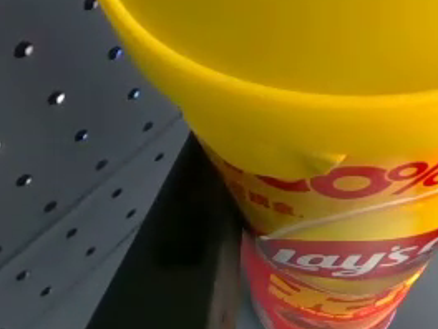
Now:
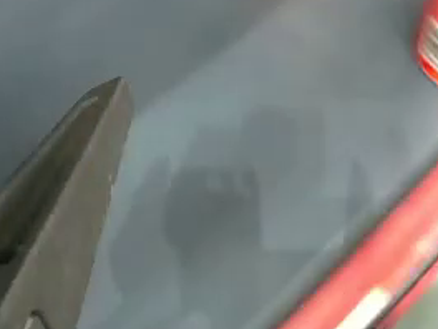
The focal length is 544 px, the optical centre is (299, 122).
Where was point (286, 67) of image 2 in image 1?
out of view
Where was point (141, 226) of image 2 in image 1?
out of view
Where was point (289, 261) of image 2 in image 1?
out of view
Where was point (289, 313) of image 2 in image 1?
out of view
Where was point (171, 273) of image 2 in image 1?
out of view
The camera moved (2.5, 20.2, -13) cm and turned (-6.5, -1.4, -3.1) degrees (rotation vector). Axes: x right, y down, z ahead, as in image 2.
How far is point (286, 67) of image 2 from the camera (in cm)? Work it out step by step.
Same point in image 1: out of view, so can't triangulate
Depth ≈ 33.6 cm
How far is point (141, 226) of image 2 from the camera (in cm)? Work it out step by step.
Same point in image 1: out of view, so can't triangulate
Depth ≈ 29.1 cm
